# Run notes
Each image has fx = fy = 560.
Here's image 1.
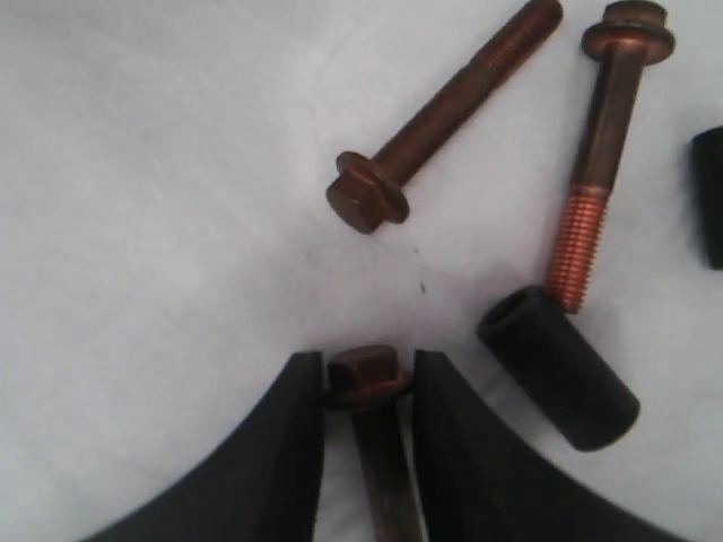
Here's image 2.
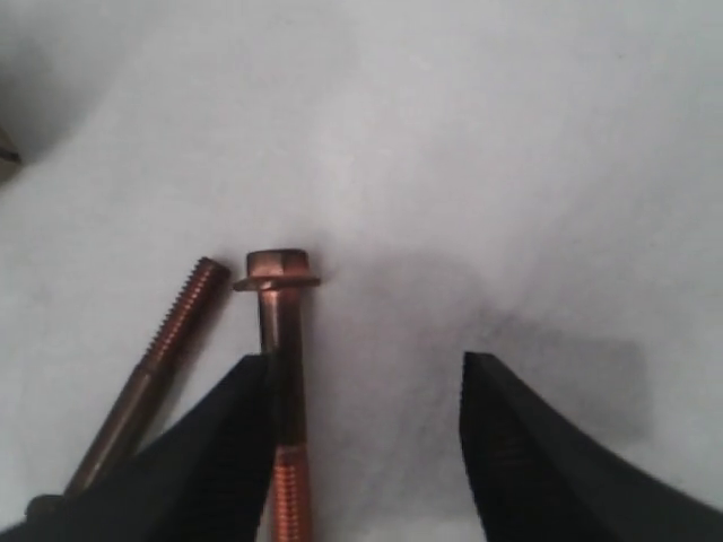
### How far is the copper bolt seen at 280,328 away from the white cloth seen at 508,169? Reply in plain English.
The actual distance between the copper bolt seen at 280,328 and the white cloth seen at 508,169 is close to 7.0 centimeters.

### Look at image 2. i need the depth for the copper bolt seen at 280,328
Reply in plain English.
The copper bolt seen at 280,328 has a depth from the camera of 12.7 centimeters.

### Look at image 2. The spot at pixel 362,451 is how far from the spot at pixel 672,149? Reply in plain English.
From the spot at pixel 672,149 to the spot at pixel 362,451 it is 10.9 centimeters.

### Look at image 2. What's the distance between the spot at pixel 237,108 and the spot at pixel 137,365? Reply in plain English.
Between the spot at pixel 237,108 and the spot at pixel 137,365, the distance is 6.9 centimeters.

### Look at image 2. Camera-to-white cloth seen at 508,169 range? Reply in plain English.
The white cloth seen at 508,169 lies at roughly 14.4 centimeters from the camera.

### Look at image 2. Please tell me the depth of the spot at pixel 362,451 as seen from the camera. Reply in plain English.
From where the picture was taken, the spot at pixel 362,451 is about 13.6 centimeters away.

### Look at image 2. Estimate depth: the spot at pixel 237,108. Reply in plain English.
The distance from the camera to the spot at pixel 237,108 is 14.7 centimeters.

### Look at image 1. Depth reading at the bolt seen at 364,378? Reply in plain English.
The bolt seen at 364,378 appears at a camera distance of 10.9 centimeters.

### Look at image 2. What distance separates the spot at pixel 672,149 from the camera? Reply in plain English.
In camera coordinates, the spot at pixel 672,149 has a depth of 14.3 centimeters.

